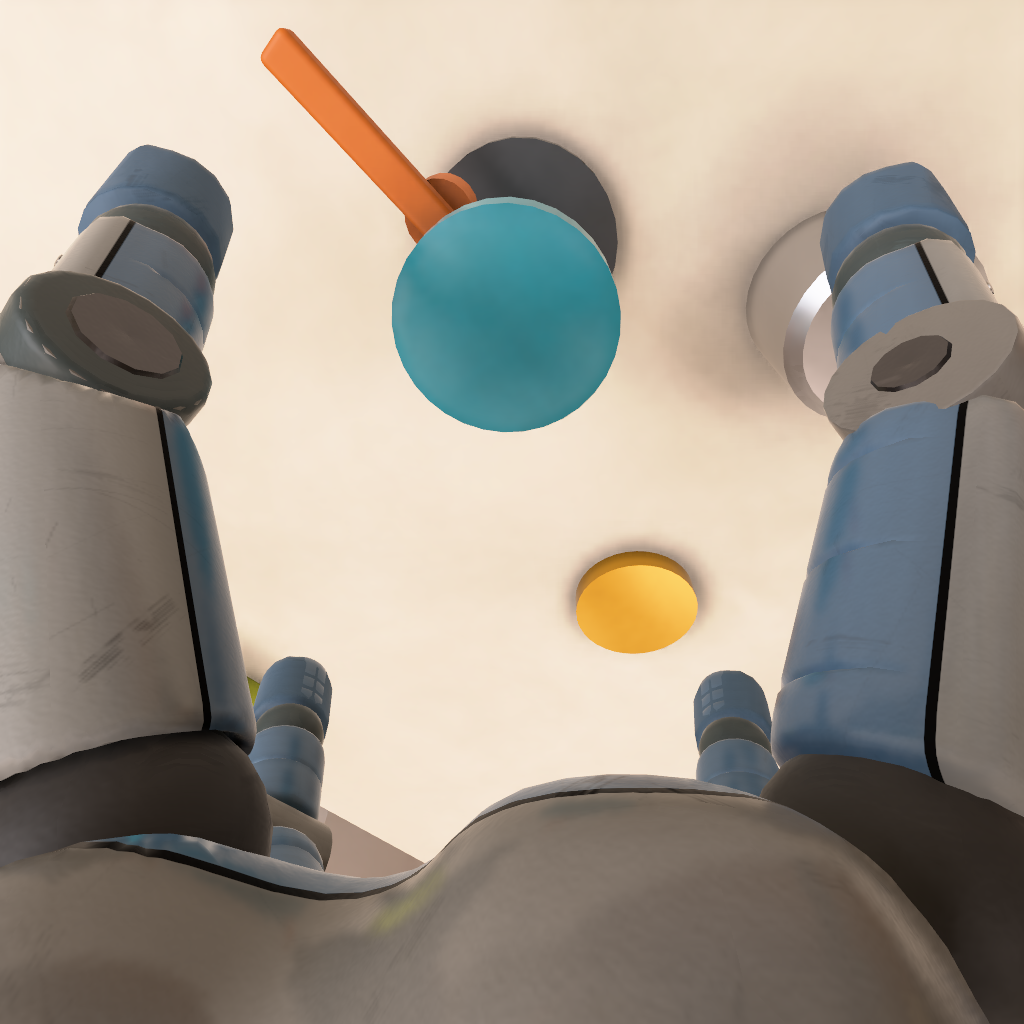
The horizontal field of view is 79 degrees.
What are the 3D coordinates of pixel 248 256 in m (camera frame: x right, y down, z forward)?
(-0.109, -0.106, 0.257)

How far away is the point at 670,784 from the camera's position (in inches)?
1.48

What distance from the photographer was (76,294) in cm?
7.0

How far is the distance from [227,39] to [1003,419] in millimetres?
265

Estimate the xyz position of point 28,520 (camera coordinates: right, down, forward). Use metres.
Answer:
(-0.043, 0.001, 0.055)

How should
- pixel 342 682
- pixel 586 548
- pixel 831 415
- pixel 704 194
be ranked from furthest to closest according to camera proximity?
pixel 342 682
pixel 586 548
pixel 704 194
pixel 831 415

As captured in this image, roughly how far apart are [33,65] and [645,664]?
1.291ft

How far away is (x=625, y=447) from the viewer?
0.979 ft

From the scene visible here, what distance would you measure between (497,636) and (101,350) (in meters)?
0.322

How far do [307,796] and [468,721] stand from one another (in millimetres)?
288

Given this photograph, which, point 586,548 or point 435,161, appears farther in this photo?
point 586,548

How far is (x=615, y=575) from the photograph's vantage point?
328 mm

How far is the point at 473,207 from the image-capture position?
14.7cm

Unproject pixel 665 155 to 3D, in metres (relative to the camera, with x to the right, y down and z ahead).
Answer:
(0.057, -0.132, 0.230)

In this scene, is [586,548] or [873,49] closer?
[873,49]

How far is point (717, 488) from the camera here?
1.012 ft

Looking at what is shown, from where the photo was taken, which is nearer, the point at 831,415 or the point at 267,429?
the point at 831,415

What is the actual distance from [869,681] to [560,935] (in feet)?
0.121

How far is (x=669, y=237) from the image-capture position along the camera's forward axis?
24.5cm

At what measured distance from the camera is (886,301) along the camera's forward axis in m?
0.084

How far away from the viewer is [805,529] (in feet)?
1.049

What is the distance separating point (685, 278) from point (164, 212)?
0.206m

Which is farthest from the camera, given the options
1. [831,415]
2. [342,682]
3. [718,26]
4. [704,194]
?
[342,682]
